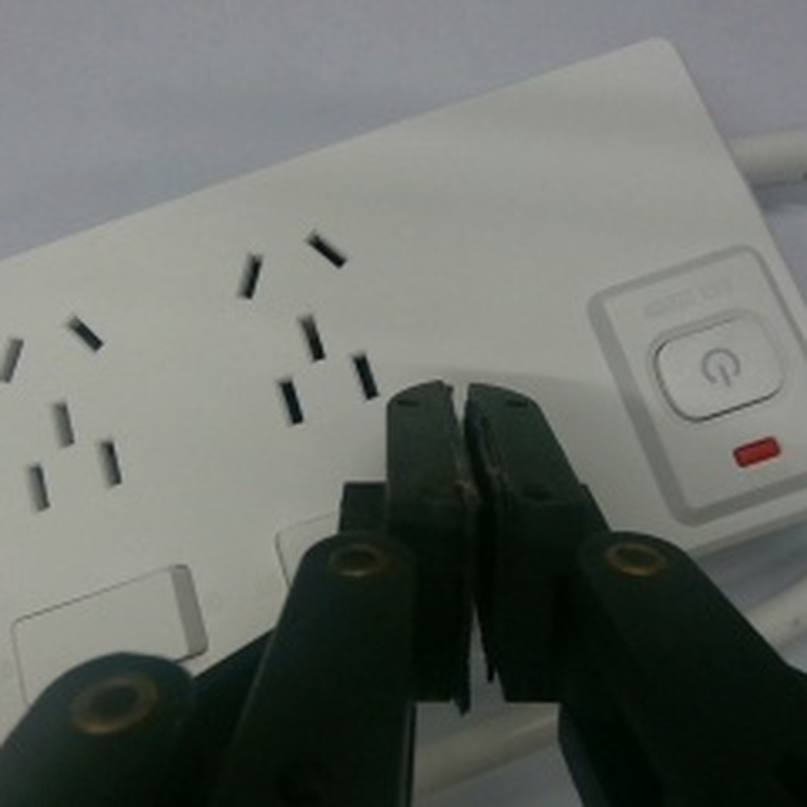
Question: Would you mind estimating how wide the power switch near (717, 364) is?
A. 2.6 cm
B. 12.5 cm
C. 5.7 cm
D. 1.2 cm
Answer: D.

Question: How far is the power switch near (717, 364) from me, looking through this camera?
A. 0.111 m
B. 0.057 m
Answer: A.

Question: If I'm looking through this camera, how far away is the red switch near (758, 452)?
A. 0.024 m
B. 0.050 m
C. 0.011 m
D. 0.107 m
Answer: D.

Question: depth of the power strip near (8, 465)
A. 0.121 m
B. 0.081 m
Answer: A.

